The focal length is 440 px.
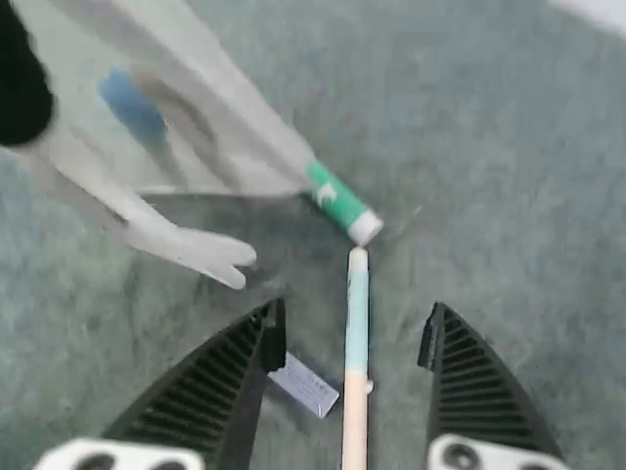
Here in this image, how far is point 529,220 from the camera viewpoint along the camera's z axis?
0.287m

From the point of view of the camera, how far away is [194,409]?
0.284 feet

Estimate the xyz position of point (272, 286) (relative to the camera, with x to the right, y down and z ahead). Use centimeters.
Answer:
(-3.0, 3.0, 26.3)

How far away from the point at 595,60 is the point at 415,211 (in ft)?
0.681

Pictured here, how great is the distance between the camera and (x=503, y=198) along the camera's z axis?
0.294 meters

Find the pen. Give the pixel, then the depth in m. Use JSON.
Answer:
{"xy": [357, 295], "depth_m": 0.255}

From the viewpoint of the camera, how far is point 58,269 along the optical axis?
267 millimetres

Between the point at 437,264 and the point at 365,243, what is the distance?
4.7 centimetres

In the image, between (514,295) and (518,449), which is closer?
(518,449)

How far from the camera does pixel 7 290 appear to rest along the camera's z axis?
261 mm

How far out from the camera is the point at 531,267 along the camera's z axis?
0.901ft

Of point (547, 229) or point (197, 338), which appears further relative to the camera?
point (547, 229)

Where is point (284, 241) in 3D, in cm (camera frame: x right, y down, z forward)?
(-2.4, 0.4, 27.4)

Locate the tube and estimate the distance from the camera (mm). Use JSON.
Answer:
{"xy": [337, 201], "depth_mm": 268}

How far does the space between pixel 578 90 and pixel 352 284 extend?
0.776 feet

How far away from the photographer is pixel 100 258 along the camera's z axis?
0.270m

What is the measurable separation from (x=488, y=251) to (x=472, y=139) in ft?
0.279

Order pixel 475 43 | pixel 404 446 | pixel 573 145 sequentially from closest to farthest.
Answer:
pixel 404 446 < pixel 573 145 < pixel 475 43

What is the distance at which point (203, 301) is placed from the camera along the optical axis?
0.259m
